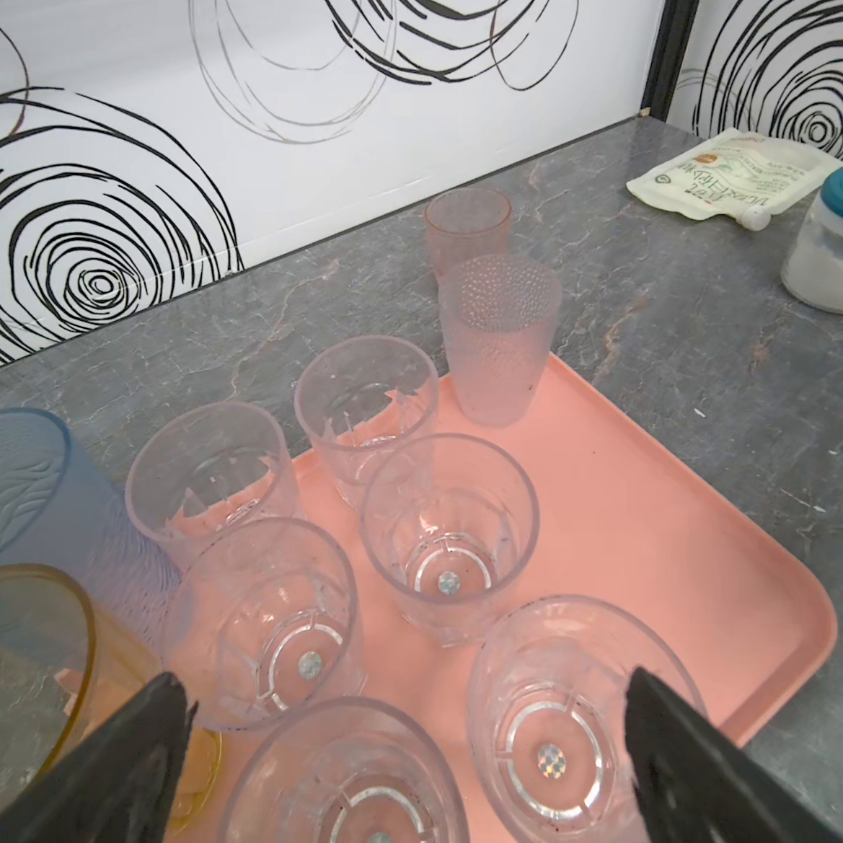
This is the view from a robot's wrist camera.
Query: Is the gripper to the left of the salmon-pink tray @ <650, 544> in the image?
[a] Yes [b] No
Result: [a] Yes
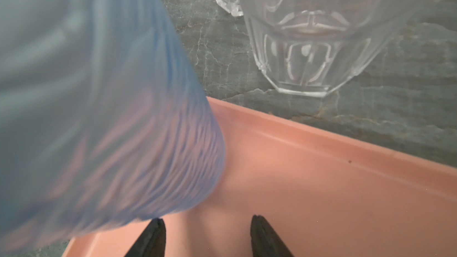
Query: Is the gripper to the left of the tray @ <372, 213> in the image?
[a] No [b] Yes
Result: [b] Yes
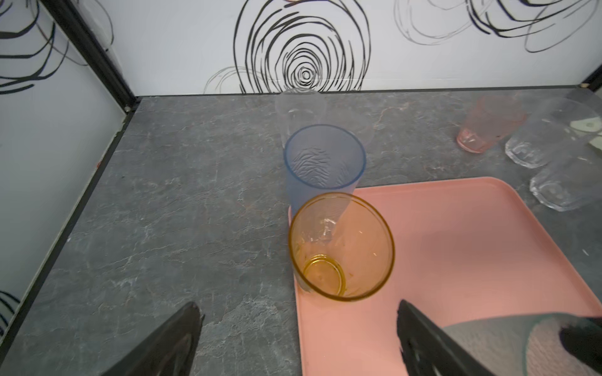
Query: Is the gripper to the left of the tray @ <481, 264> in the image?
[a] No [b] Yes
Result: [b] Yes
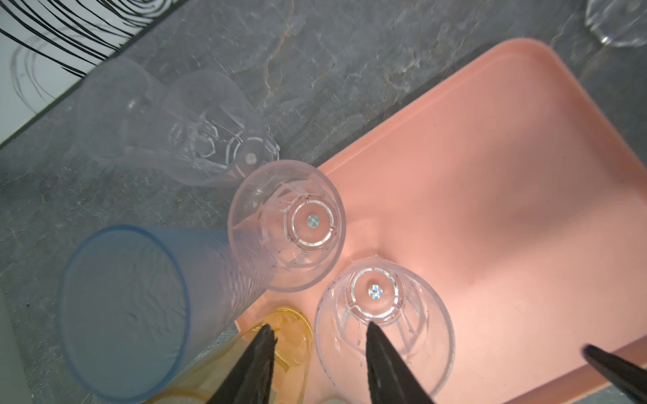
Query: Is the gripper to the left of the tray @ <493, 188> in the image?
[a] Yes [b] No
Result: [a] Yes
